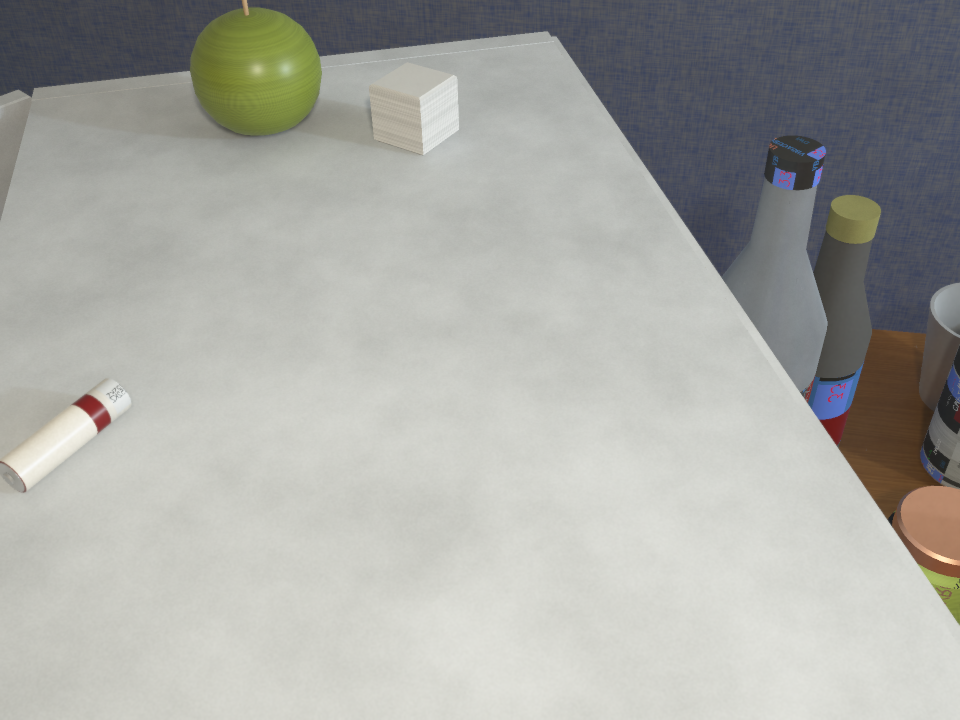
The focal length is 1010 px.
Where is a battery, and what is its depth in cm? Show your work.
Location: (64, 435)
Endpoints: (52, 419), (76, 450)
Span in pixels = √((76 − 52)² + (450 − 419)²) = 39 px
True span ≈ 1.4 cm
Depth = focal length × true span ÷ span in pixels = 1010 × 1.4 ÷ 39 = 36.3 cm
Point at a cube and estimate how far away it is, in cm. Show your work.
Location: (414, 108)
Endpoints: (412, 64), (415, 152)
Span in pixels = √((415 − 412)² + (152 − 64)²) = 88 px
True span ≈ 4.8 cm
Depth = focal length × true span ÷ span in pixels = 1010 × 4.8 ÷ 88 = 55.1 cm
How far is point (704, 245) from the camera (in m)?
1.26
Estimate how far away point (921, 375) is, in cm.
83.0
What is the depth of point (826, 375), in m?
0.69
